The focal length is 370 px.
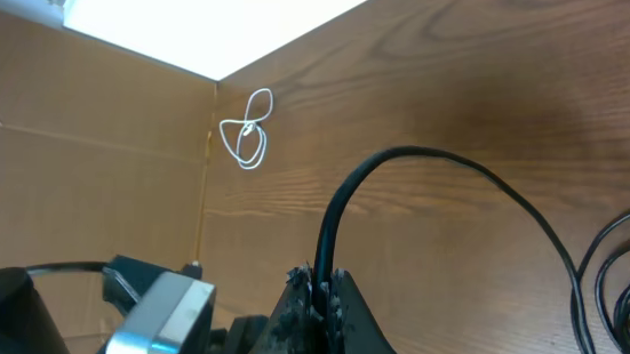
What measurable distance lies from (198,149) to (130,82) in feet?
0.694

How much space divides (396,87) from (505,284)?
295 mm

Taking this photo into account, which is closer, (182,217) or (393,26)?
(393,26)

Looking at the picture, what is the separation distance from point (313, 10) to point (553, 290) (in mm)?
551

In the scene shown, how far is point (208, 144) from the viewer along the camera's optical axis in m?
0.938

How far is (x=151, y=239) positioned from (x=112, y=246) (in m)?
0.080

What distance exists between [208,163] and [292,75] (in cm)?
33.9

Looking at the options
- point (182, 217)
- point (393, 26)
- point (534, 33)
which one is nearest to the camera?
point (534, 33)

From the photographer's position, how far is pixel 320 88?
65.7 centimetres

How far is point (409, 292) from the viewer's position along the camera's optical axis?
467mm

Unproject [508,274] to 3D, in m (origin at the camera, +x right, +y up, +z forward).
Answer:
(0.202, -0.102, 0.389)

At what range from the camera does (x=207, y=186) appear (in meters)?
0.907

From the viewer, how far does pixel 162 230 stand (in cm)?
84.8

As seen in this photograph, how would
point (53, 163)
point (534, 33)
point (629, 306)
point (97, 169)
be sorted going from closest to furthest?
point (629, 306) → point (534, 33) → point (53, 163) → point (97, 169)

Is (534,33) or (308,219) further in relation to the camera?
(308,219)

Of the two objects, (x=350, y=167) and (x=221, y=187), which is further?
(x=221, y=187)

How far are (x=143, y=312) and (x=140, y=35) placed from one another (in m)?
0.789

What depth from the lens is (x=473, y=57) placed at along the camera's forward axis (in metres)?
0.454

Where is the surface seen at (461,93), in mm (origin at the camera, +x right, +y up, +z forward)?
(181, 104, 458)

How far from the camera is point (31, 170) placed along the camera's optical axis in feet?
2.251

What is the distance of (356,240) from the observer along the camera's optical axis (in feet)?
1.783

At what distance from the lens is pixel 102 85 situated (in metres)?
0.778

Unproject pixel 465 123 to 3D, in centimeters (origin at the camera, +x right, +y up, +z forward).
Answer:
(18.3, 6.4, 44.8)
